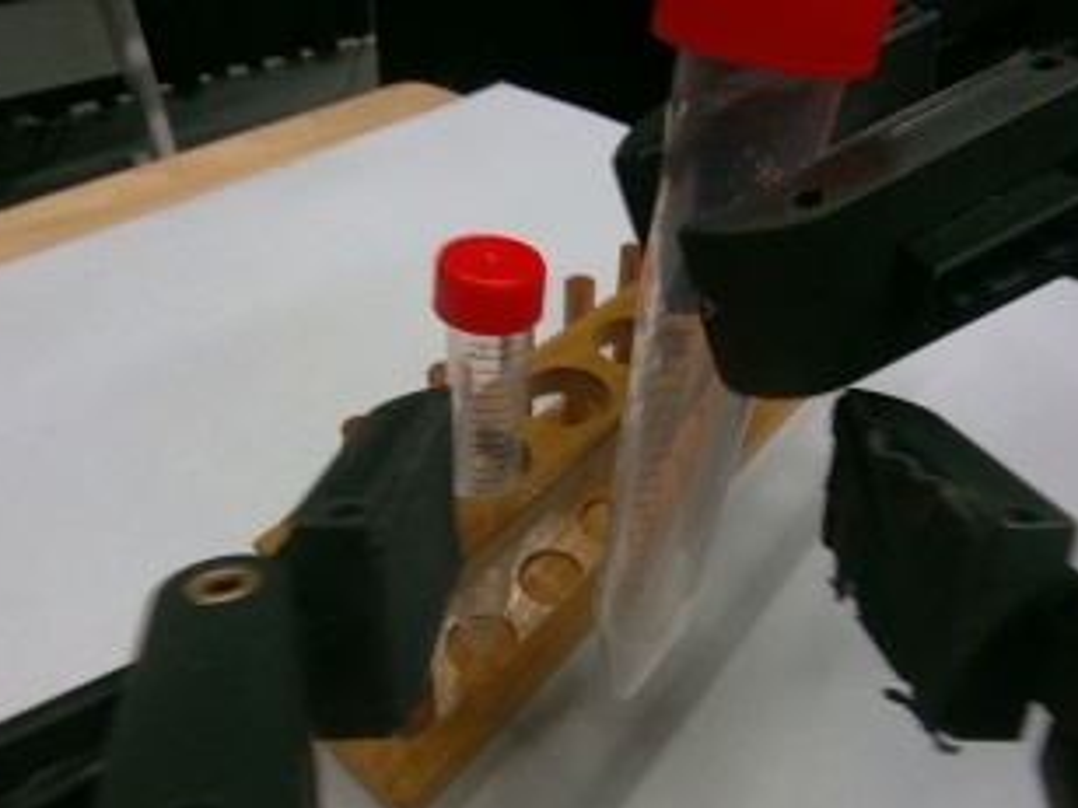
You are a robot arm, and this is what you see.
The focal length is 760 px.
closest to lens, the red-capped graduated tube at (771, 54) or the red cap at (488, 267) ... the red-capped graduated tube
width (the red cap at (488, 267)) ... 1.9cm
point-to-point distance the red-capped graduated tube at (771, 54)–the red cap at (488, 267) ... 7.2cm
